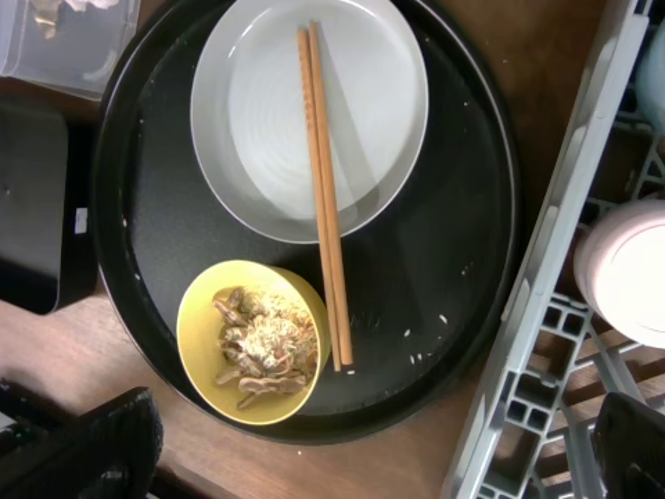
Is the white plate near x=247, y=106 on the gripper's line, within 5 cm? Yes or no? no
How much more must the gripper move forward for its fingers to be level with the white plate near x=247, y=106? approx. 29.2 cm
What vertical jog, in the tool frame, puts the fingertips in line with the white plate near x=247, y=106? 2.7 cm up
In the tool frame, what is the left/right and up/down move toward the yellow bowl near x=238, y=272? 10.0 cm to the left, then 8.3 cm down
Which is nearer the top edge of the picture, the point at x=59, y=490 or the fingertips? the fingertips
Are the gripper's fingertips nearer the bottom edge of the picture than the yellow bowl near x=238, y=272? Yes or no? yes
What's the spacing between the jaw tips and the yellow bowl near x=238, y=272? approx. 25.8 cm
